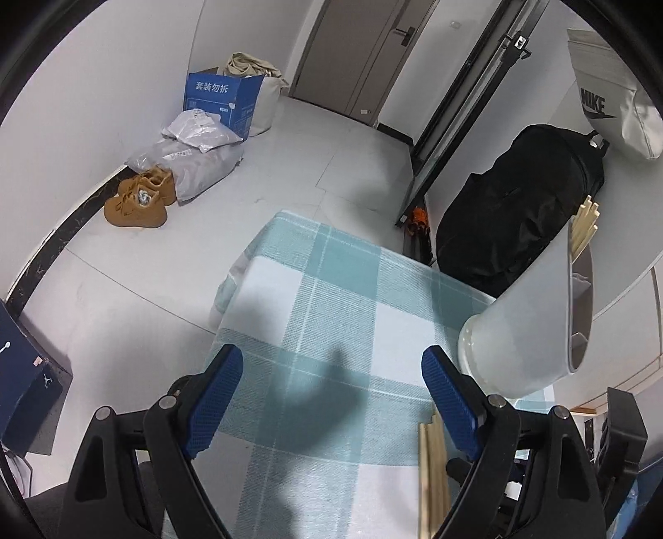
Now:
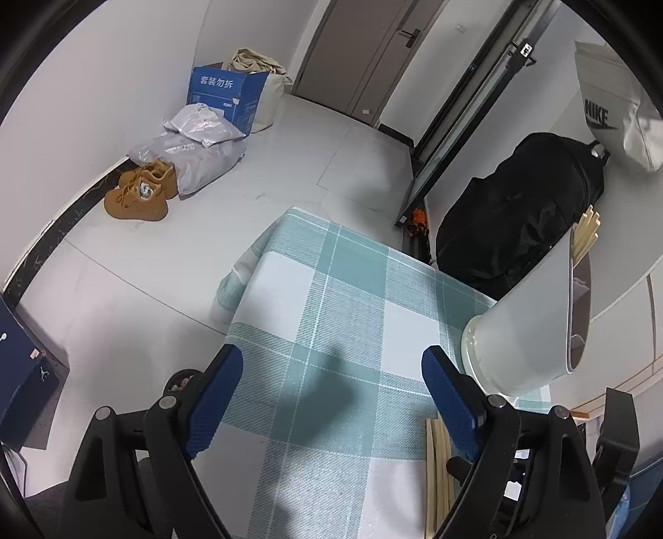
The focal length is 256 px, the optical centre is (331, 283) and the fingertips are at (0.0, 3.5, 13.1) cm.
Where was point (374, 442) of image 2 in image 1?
[363, 448]
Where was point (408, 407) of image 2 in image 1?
[400, 412]
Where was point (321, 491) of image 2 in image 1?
[307, 497]
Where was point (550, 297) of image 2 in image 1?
[548, 294]
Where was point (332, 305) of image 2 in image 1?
[321, 309]
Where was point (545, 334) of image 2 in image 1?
[544, 333]
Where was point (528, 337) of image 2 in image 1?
[526, 337]
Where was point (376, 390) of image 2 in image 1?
[366, 395]
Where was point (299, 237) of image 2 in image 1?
[288, 240]
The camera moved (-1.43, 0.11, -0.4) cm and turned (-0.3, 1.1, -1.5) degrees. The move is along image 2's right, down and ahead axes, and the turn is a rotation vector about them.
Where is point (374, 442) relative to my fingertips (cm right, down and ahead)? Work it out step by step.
Same point in image 1: (363, 448)
Lens distortion: too large to triangulate
Depth ~ 15.6 cm
Right of the camera ~ 3.1 cm
Down from the camera ~ 11.5 cm
From the fingertips = (right, down, depth) - fingertips = (3.1, 11.5, 15.6) - (0.0, 3.5, 13.1) = (3.1, 8.0, 2.5) cm
Between the fingers? no
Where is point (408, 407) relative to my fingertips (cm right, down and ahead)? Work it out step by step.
Same point in image 1: (400, 412)
Lens distortion: too large to triangulate
Depth ~ 18.3 cm
Right of the camera ~ 6.3 cm
Down from the camera ~ 10.0 cm
From the fingertips = (right, down, depth) - fingertips = (6.3, 10.0, 18.3) - (0.0, 3.5, 13.1) = (6.3, 6.5, 5.2) cm
Between the fingers? no
